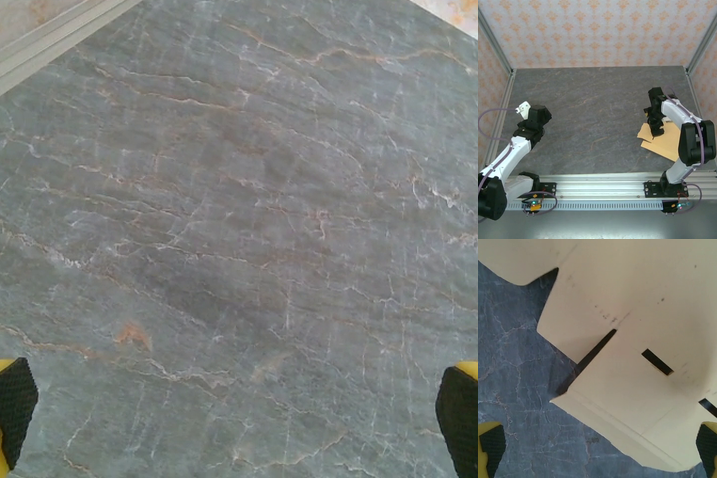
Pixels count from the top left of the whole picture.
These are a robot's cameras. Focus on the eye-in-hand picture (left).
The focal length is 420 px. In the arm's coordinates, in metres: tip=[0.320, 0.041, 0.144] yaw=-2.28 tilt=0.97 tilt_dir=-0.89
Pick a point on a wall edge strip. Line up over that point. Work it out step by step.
Wall edge strip: pixel (13, 60)
Going straight down, the gripper lands at: (173, 421)
Offset right in the picture ≈ -0.130 m
Offset up in the picture ≈ 0.233 m
Picture right, in the arm's axes = (cos(yaw), sin(yaw)) = (cos(-2.28), sin(-2.28)) = (-0.651, -0.759)
Picture up, in the arm's axes = (-sin(yaw), cos(yaw)) = (0.759, -0.651)
Move = offset right × picture right + offset up × picture up = -0.130 × (-0.651, -0.759) + 0.233 × (0.759, -0.651) = (0.261, -0.053) m
Target = tip + move = (0.320, 0.041) + (0.261, -0.053) = (0.581, -0.012) m
Distance to move = √(0.261² + (-0.053)²) = 0.266 m
Lined up to begin with (within 0.02 m)? 0.266 ≥ 0.02, so no
